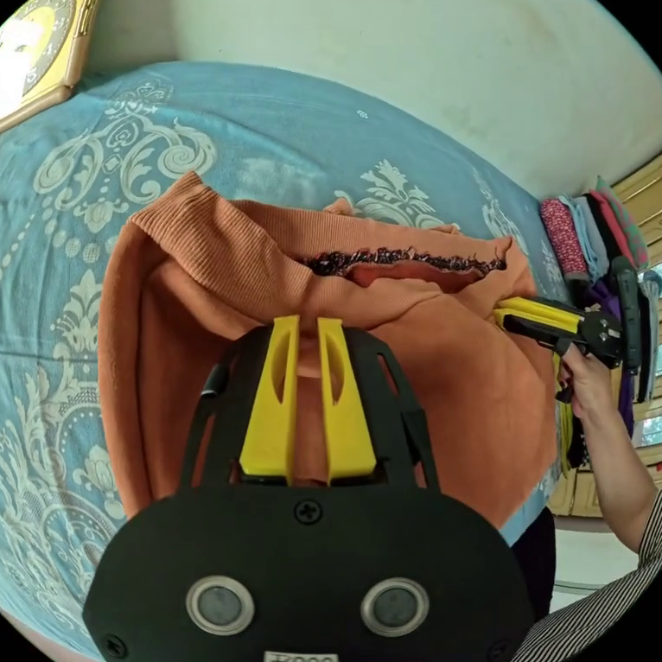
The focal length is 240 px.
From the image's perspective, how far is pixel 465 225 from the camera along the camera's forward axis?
1.630 feet

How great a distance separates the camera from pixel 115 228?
19.6 centimetres

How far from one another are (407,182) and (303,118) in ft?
0.798

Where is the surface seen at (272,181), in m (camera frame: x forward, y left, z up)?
(0.298, 0.079, 0.212)

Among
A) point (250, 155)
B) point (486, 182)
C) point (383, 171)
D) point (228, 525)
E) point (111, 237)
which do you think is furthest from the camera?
point (486, 182)

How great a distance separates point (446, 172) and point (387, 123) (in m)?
0.203

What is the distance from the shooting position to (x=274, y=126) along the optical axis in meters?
0.324

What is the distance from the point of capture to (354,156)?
385mm

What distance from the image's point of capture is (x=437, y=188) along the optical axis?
484 millimetres

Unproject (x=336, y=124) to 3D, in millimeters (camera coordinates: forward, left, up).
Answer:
(392, -21, 421)

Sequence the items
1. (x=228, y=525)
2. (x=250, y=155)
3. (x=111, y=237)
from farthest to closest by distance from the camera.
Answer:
(x=250, y=155), (x=111, y=237), (x=228, y=525)

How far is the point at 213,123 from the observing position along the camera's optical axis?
0.277m

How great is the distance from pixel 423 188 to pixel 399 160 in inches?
3.25

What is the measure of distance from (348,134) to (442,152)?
0.371 metres

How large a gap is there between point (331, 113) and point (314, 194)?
0.278 metres

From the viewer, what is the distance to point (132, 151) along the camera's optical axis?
0.214 m

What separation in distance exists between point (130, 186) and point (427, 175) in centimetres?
58.8

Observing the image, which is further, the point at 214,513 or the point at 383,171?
the point at 383,171

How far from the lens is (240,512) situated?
0.148 ft

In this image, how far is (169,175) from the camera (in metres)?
0.237

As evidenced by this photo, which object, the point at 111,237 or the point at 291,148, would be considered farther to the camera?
the point at 291,148

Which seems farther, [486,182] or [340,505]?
[486,182]

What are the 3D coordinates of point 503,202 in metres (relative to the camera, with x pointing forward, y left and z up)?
(0.708, -0.658, 0.472)
